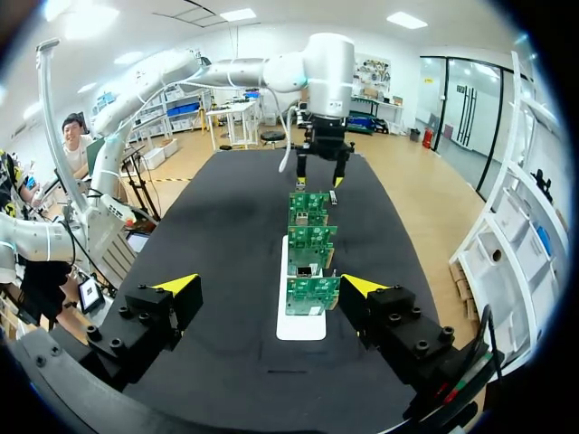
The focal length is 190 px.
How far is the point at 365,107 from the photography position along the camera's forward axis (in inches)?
130.84

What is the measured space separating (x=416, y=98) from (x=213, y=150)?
15.038ft

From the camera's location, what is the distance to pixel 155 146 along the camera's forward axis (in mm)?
2902

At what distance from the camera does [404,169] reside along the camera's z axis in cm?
220.8

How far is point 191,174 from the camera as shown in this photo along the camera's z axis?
2.243m

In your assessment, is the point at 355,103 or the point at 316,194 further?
the point at 355,103

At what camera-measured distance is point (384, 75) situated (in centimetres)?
285.8

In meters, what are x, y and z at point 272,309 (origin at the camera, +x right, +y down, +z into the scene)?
(-0.008, 0.169, 0.296)

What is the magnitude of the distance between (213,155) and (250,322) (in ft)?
2.377

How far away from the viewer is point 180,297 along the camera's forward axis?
3.06 inches

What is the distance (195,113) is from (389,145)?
404.5cm

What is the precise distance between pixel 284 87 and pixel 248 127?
2.597 meters

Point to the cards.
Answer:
(312,262)

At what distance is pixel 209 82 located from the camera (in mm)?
361

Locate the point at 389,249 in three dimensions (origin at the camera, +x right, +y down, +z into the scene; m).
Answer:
(0.257, 0.088, 0.379)

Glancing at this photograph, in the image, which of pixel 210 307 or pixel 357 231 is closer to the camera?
pixel 210 307

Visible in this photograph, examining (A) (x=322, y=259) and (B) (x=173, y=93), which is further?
(B) (x=173, y=93)

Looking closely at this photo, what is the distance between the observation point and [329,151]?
389mm
